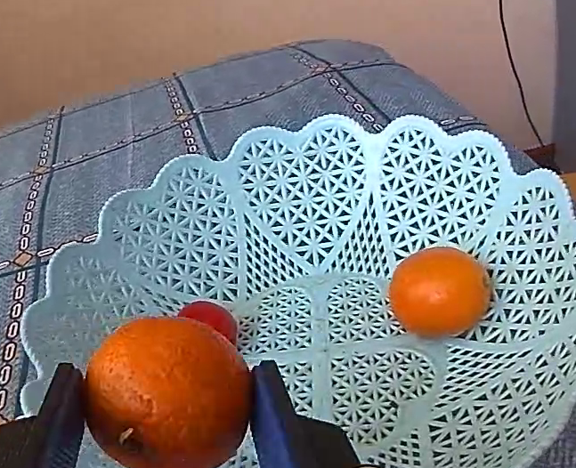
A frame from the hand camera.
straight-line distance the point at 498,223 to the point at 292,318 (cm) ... 10.1
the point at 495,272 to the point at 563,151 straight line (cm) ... 150.5
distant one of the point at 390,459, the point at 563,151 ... point at 563,151
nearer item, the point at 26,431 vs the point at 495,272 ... point at 26,431
